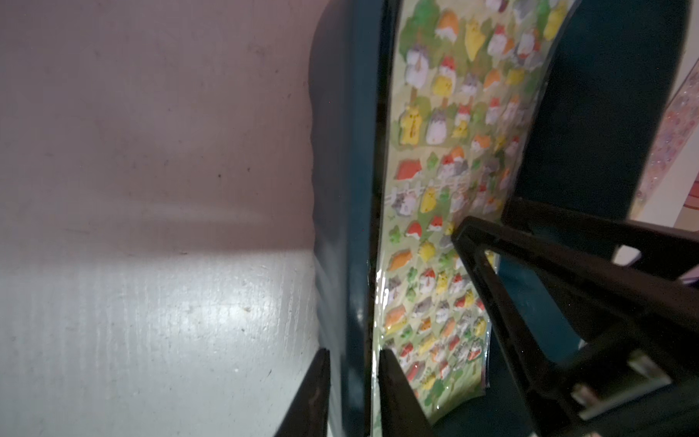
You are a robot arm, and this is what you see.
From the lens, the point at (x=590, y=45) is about thirteen centimetres away.
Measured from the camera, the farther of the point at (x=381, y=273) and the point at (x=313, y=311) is the point at (x=313, y=311).
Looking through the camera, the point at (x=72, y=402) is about ten centimetres away.
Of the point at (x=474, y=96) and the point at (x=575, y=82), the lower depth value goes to the point at (x=474, y=96).
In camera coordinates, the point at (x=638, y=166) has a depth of thirteen centimetres.
